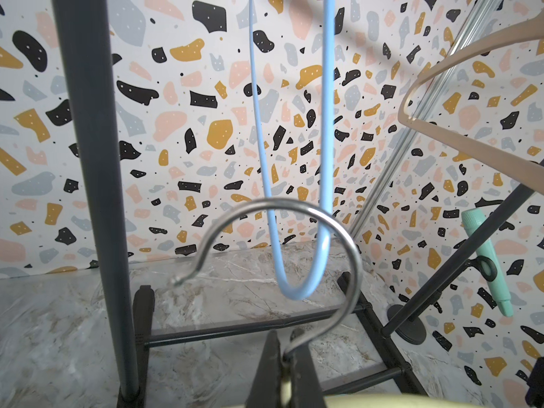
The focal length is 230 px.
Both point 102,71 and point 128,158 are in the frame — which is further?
point 128,158

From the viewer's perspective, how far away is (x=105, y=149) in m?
0.149

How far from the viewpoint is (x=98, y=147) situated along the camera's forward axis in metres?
0.145

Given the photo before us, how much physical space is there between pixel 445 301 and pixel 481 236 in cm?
40.4

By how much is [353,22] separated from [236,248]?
0.621 meters

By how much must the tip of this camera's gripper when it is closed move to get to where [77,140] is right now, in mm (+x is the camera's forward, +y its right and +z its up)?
(49, -119, 89)

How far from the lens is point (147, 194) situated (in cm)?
51.3

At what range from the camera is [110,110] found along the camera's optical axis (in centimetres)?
14.1

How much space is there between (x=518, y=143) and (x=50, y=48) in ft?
3.172

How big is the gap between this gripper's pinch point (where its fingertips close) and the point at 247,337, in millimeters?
471

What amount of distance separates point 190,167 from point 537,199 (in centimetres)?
83.7

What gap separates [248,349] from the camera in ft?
1.586

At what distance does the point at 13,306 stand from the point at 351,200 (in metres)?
0.907

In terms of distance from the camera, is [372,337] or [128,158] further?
[372,337]

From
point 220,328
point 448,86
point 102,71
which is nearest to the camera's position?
point 102,71

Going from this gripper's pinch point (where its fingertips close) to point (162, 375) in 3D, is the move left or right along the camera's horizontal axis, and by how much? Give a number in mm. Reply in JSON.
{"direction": "left", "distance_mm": 200}

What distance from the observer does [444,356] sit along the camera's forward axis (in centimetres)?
61.4

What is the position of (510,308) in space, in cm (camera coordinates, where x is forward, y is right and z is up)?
(47.7, 53.2, -21.8)

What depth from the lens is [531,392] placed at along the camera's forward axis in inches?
6.77

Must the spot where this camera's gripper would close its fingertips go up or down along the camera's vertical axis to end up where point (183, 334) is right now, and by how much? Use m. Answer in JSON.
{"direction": "down", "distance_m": 0.186}

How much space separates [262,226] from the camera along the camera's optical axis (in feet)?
2.392

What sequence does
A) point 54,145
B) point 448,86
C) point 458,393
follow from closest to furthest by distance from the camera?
point 54,145, point 458,393, point 448,86

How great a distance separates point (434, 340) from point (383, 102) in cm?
67.8

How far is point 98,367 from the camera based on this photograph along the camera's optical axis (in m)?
0.393

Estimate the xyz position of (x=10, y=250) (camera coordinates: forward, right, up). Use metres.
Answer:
(0.452, -0.495, -0.082)

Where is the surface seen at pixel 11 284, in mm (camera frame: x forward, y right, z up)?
(459, -505, -146)
